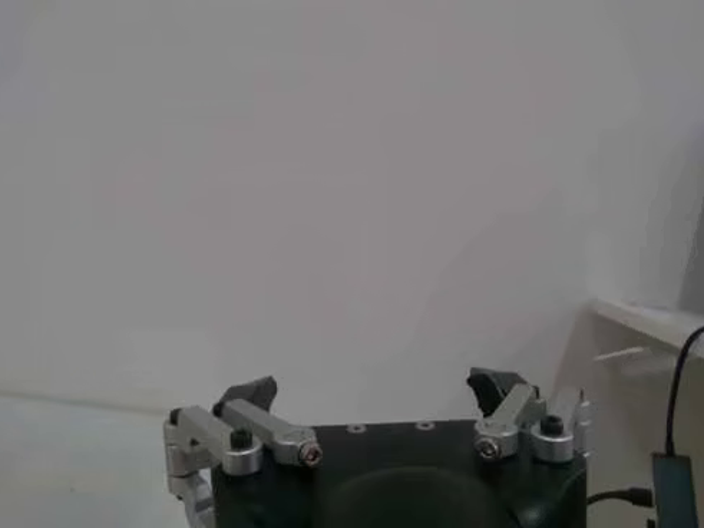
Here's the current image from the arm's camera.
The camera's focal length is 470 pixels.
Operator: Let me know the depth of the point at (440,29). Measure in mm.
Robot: The camera is 498mm from the point at (440,29).
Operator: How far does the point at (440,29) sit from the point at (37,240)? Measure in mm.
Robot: 503mm
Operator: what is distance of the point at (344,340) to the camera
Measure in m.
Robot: It's about 0.545m away.
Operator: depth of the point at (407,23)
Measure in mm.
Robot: Its depth is about 499mm.
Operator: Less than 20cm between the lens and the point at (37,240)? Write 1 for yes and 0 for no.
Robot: 0
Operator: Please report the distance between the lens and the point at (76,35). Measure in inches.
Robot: 19.9in, roughly.
